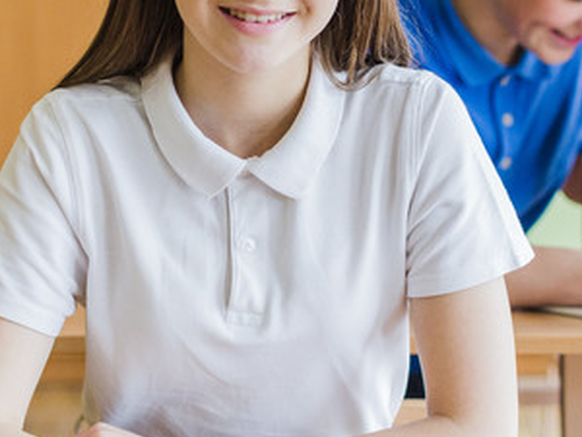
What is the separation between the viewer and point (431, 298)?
1.33 metres

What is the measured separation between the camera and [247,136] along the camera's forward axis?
4.64 feet

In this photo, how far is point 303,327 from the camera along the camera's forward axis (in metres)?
1.35

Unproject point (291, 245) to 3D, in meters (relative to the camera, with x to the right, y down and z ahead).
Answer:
(0.00, 0.02, 1.35)

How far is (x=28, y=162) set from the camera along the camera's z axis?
4.44ft

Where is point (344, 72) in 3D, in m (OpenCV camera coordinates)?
(0.05, -0.14, 1.45)

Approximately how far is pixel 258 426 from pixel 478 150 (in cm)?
32

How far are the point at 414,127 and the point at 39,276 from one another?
0.36 m

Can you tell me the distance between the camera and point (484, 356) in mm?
1299

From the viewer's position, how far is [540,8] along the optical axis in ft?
6.98

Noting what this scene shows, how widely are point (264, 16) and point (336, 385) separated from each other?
34cm

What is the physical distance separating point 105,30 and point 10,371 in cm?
37

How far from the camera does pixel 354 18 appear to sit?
1.47m

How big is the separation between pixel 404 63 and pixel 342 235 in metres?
0.23

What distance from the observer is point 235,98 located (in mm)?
1416

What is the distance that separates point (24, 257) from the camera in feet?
4.31

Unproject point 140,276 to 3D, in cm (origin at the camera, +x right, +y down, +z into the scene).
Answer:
(-13, 5, 135)

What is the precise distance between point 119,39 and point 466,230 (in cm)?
39
